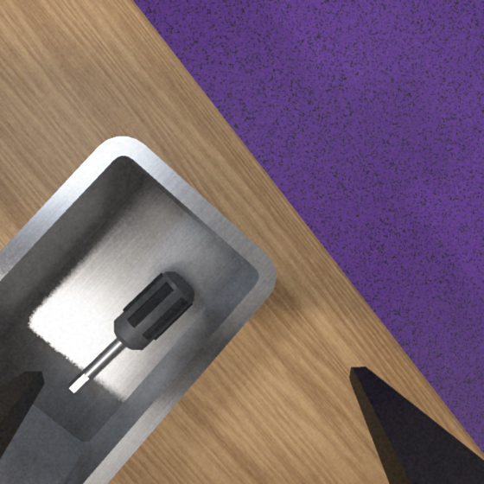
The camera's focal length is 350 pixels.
Robot, how far up or down in your own frame do you need to shift to line up with pixel (x=212, y=136)? Roughly is fine. Say it as you would aloud.

up by sixty-two millimetres

Distance, please: fingertips to the bin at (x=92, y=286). Roughly is fine. Say it as you would aloud.

ninety-seven millimetres

Operator question: how far should I jog the arm left/right and up/down to center on pixel (x=189, y=127)? Roughly is fine. Say it as you would aloud.

left by eleven millimetres and up by sixty-six millimetres

If you want to line up with the screwdriver, is it a left or a right move?

left

How far away along the pointing direction is the screwdriver from the gripper fingertips? Roughly is fine. Say it as you would aloud.

fifty-two millimetres

How far must I translate sideways so my jaws align with pixel (x=168, y=471)? Roughly is fine. Say it as you would aloud.

left by twenty-five millimetres

